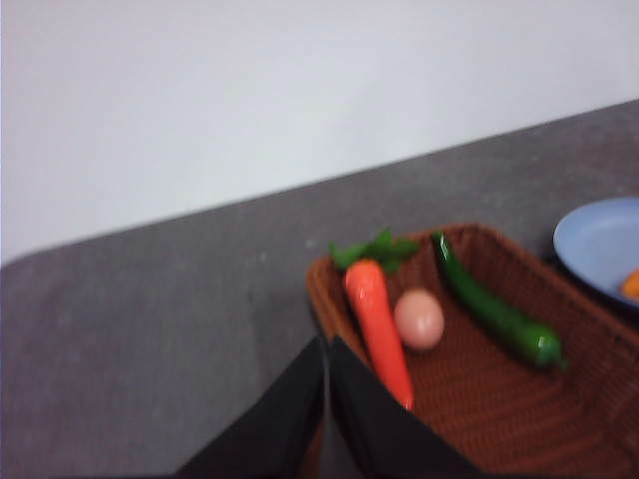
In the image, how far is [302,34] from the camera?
67.5 cm

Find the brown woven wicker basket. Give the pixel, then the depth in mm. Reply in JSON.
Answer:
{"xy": [559, 420], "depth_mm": 321}

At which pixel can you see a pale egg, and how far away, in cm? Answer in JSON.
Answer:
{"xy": [418, 317], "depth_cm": 38.0}

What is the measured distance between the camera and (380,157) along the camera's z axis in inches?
31.76

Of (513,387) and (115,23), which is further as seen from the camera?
(115,23)

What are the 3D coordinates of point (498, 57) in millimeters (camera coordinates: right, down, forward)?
(294, -314, 782)

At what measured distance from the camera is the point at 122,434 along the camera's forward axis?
38.4cm

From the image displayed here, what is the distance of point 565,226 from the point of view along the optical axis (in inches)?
19.76

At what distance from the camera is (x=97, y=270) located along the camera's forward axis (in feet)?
2.06

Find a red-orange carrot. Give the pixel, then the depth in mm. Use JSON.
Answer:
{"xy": [379, 330], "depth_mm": 374}

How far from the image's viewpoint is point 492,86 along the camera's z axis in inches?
31.69

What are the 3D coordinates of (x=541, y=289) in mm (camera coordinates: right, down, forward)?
(180, 42, 381)

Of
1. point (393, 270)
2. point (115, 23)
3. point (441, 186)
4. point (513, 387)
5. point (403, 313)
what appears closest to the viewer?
point (513, 387)

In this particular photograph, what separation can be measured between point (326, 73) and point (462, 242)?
1.270 ft

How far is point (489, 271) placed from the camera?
0.44m

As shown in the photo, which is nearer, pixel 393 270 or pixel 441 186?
pixel 393 270

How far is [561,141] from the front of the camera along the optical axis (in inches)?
30.76

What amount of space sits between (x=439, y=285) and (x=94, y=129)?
52.9 centimetres

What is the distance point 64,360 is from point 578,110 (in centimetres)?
94.2

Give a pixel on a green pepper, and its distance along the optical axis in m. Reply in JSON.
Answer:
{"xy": [494, 317], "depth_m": 0.383}

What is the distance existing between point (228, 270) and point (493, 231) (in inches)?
12.74
